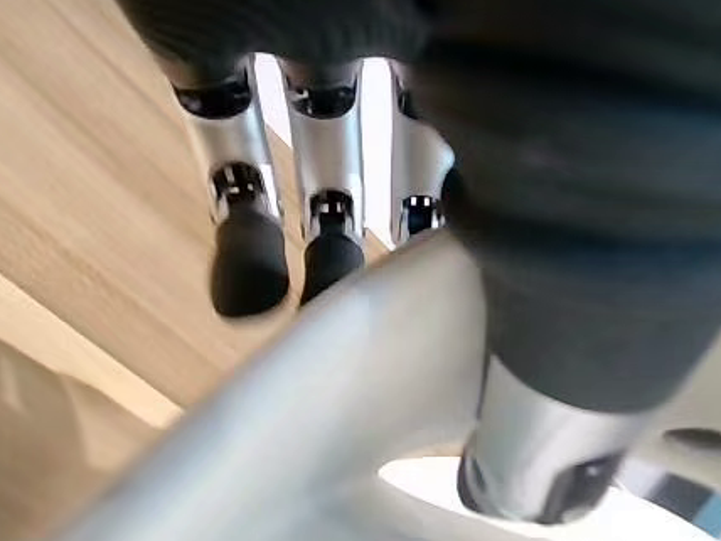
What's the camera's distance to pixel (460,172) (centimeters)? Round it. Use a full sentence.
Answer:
From where the picture was taken, pixel (460,172) is about 6 cm away.
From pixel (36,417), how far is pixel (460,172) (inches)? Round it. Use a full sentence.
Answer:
From pixel (36,417) to pixel (460,172) it is 4 in.
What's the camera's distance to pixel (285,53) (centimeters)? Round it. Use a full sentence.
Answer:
Pixel (285,53) sits 7 cm from the camera.
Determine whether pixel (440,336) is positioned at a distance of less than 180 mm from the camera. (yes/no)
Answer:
Yes.
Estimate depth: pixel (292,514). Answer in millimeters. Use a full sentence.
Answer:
Relative to the camera, pixel (292,514) sits at a depth of 89 mm.
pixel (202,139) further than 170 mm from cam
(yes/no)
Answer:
No.
